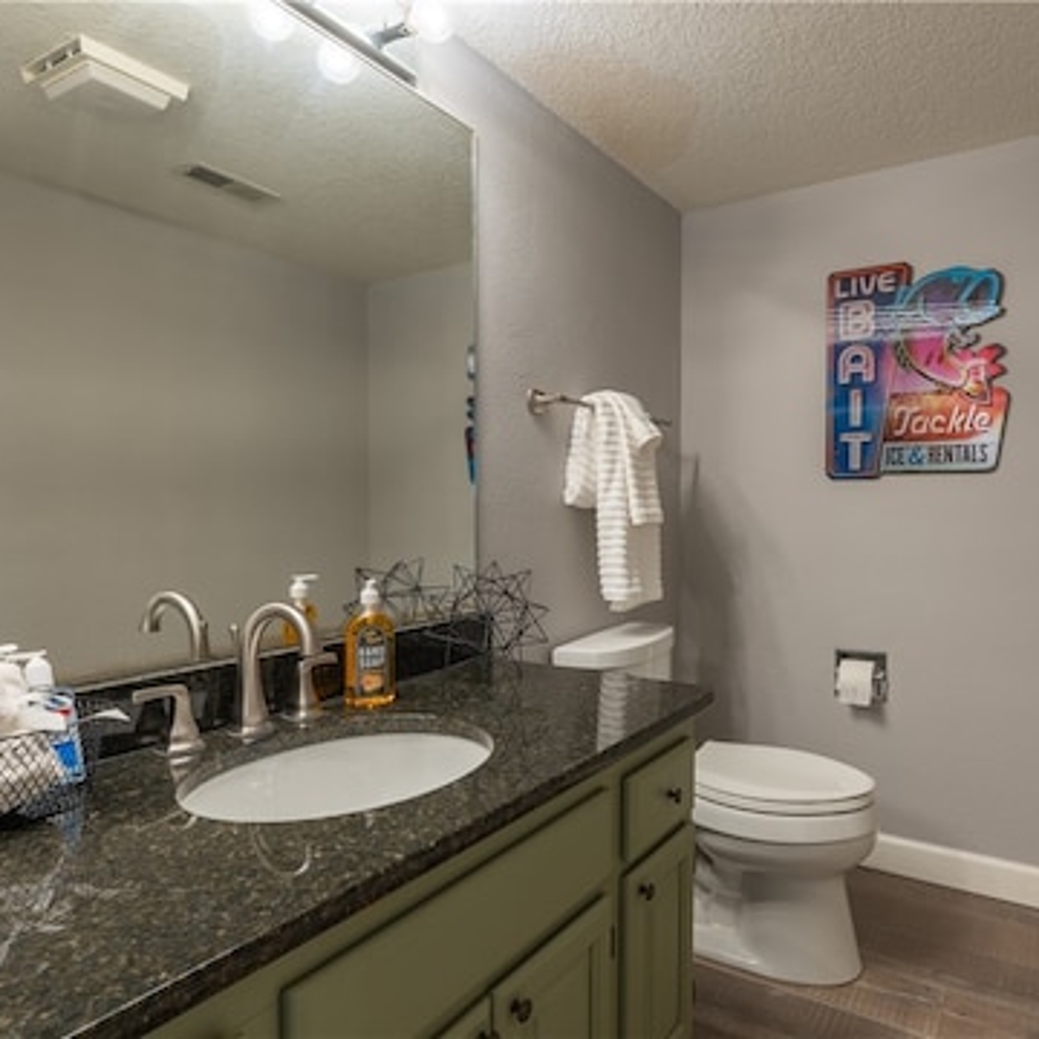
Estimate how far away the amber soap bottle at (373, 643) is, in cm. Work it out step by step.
Opposite edges: (368, 577), (370, 710)
True size ≈ 23.7 cm
Size in pixels = sqrt((370 - 368)^2 + (710 - 577)^2) = 133 px
Focal length ≈ 780 px
Depth = focal length * true size / size in pixels = 780 * 23.7 / 133 = 139.0 cm
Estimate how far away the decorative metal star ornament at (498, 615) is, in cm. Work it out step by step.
Opposite edges: (448, 609), (548, 609)
True size ≈ 24.3 cm
Size in pixels = 548 - 448 = 100 px
Depth = focal length * true size / size in pixels = 780 * 24.3 / 100 = 189.5 cm
